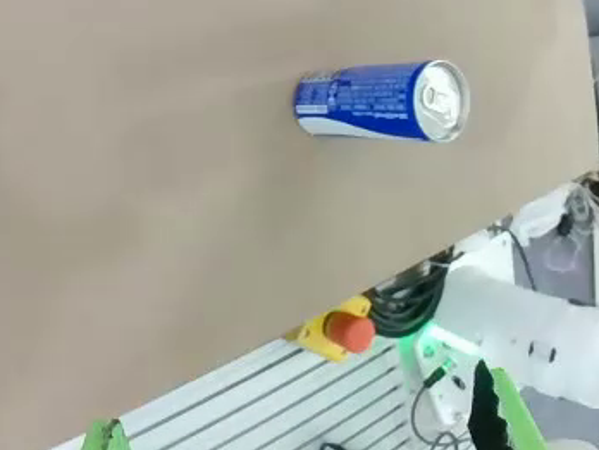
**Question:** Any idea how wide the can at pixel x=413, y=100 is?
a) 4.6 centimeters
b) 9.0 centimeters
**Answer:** a

